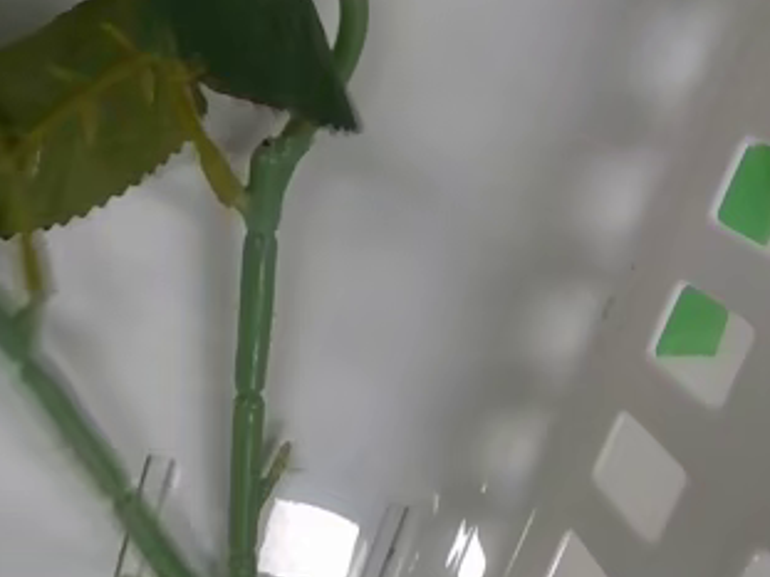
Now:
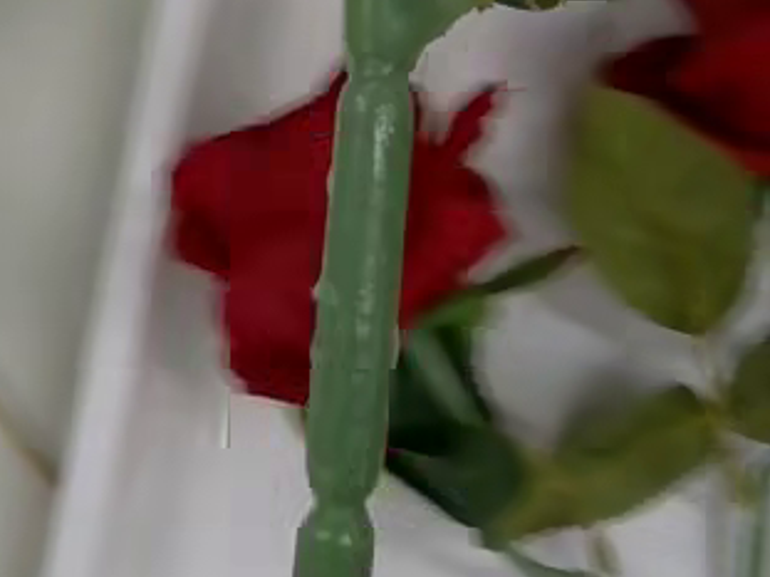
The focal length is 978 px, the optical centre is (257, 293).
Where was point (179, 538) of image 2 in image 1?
out of view
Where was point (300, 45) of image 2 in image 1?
out of view
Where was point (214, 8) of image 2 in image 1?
out of view
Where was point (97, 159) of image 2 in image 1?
out of view
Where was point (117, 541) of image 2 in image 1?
out of view
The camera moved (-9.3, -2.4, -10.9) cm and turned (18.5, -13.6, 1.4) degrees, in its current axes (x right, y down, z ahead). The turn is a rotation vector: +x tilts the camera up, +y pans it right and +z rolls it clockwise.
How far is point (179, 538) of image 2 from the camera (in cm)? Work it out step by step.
Match in image 1: out of view, so can't triangulate
Estimated depth ~ 28.3 cm
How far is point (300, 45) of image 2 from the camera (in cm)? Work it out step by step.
Match in image 1: out of view, so can't triangulate
Estimated depth ~ 27.2 cm
